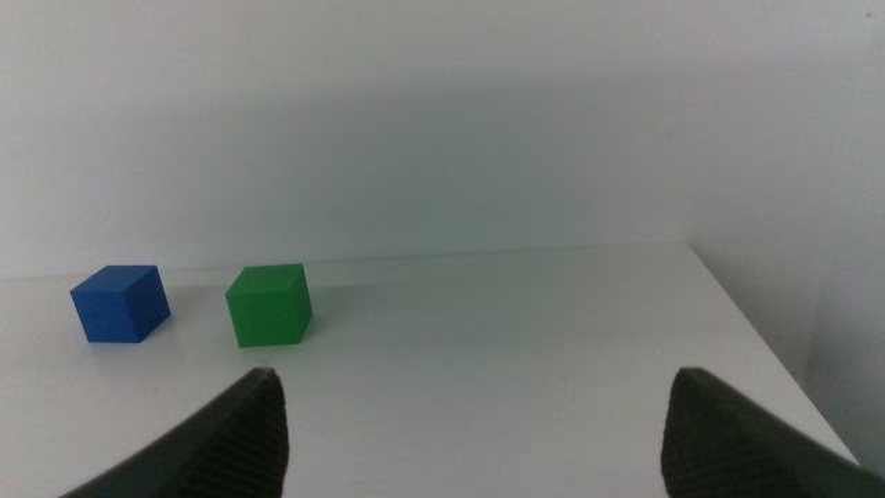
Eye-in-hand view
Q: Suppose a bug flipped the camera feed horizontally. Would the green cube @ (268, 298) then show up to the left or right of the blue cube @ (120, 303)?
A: Left.
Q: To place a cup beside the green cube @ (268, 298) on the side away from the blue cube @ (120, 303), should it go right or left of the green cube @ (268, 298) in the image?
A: Right.
